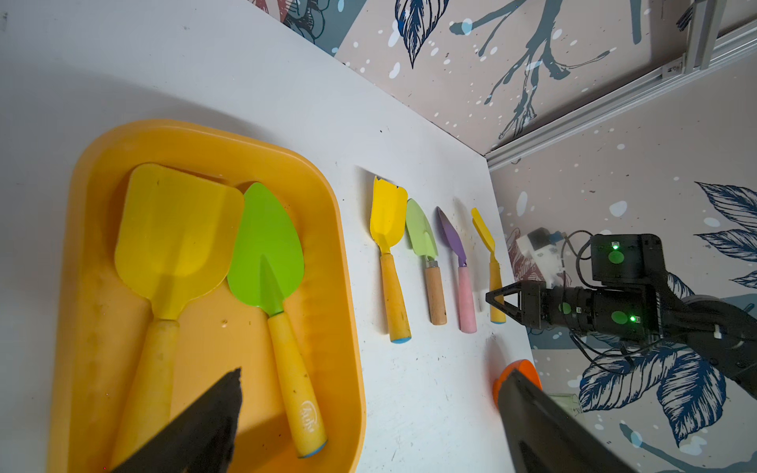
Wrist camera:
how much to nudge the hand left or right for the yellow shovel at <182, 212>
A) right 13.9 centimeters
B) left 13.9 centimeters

B

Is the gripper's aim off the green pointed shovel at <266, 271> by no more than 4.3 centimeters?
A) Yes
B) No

B

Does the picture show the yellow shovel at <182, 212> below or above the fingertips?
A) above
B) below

A

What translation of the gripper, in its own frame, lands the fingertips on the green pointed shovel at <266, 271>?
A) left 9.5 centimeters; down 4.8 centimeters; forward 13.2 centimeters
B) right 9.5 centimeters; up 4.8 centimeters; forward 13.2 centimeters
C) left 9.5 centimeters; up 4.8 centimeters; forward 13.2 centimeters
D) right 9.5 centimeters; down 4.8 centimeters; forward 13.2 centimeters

A

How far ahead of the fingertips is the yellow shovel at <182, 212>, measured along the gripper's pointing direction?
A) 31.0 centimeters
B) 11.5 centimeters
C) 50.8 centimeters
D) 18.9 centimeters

B

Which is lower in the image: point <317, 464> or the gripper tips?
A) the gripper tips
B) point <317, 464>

B

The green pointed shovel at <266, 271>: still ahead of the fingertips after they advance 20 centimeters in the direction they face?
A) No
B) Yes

A

